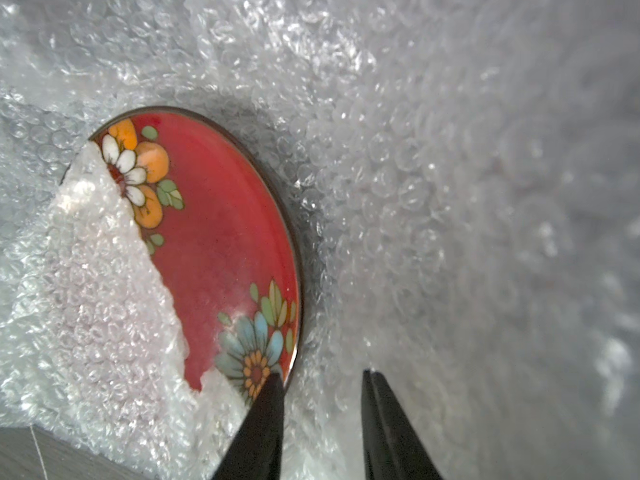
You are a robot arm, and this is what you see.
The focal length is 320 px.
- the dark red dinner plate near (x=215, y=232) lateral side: left
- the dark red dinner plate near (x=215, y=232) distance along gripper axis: 7 centimeters
